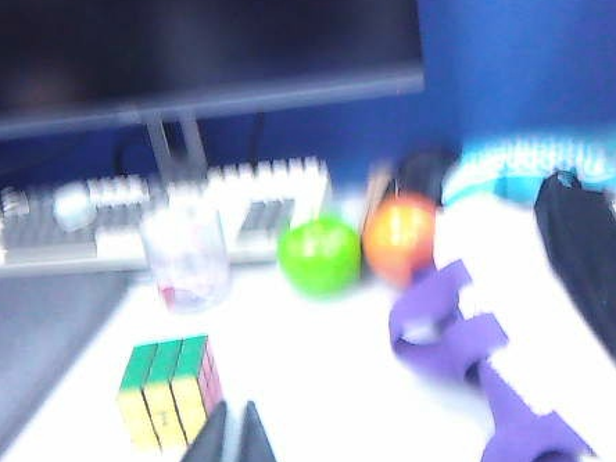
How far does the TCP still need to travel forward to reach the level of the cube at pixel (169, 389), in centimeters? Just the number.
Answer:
21.8
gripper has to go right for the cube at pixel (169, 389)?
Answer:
no
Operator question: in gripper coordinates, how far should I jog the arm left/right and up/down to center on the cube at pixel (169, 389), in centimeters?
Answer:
7.8 left, 26.6 down
